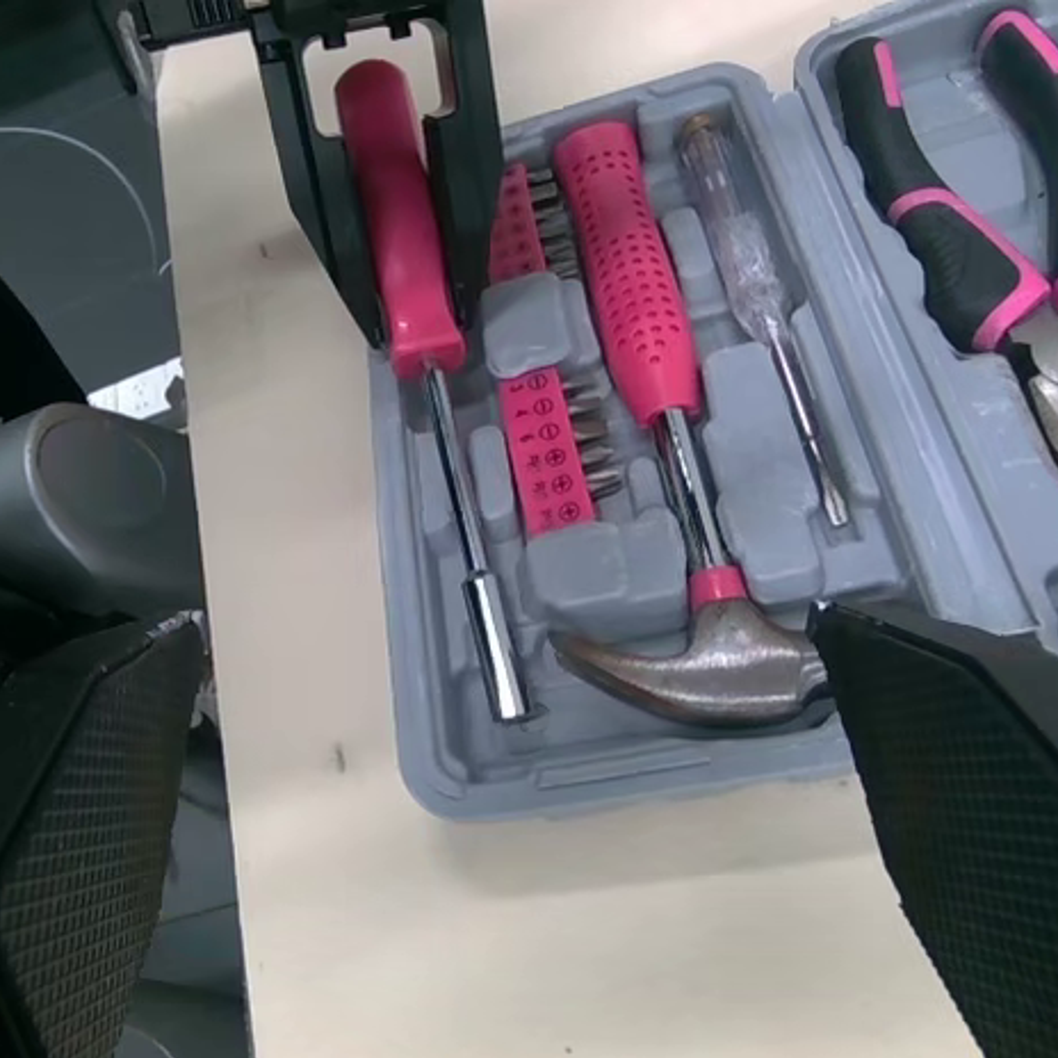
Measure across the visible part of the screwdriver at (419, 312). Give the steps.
Physical span ≈ 16.1 cm
Opposite edges: (366, 61), (507, 721)
Span in the image = √((507 − 366)² + (721 − 61)²) = 675 px
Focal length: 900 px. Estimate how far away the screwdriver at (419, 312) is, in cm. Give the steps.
Distance = focal length × physical span / span in the image = 900 × 16.1 / 675 = 21.5 cm
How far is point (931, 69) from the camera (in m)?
0.239
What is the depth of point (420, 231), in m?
0.210
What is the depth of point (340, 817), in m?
0.218
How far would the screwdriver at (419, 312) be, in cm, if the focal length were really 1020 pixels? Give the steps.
Distance = focal length × physical span / span in the image = 1020 × 16.1 / 675 = 24.3 cm
